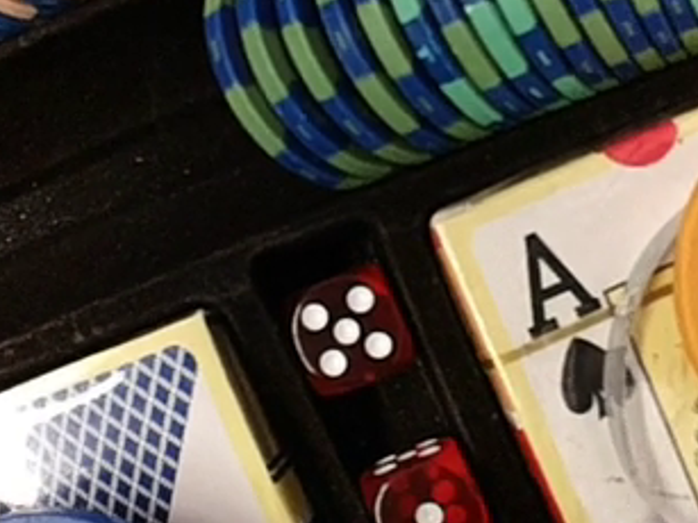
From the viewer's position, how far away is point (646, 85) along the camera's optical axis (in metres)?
0.105

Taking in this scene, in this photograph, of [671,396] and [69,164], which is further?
[69,164]

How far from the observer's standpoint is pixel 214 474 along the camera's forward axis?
105 millimetres

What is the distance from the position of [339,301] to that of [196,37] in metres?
0.047

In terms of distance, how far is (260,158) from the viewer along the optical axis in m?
0.114

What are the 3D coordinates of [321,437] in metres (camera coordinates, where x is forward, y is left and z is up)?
(0.108, 0.004, -0.025)

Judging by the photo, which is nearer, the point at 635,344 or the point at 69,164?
the point at 635,344

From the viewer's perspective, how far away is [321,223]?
4.22 inches

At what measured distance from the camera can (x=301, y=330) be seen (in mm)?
110

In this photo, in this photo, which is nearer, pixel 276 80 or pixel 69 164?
pixel 276 80

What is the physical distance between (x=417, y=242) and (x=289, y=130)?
0.078 ft

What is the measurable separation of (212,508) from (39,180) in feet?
0.196

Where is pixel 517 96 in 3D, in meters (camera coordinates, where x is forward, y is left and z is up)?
(0.099, -0.022, 0.022)

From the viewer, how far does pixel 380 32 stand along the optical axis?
0.302 ft

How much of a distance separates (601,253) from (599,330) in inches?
0.42

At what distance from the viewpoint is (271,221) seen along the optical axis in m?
0.111

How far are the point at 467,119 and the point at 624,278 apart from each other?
31 millimetres

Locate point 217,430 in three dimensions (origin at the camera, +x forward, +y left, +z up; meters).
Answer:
(0.105, 0.019, -0.023)

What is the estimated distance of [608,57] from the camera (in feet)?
0.323

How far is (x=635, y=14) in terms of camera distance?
0.307 ft

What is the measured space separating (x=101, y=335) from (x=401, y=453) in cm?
4.6
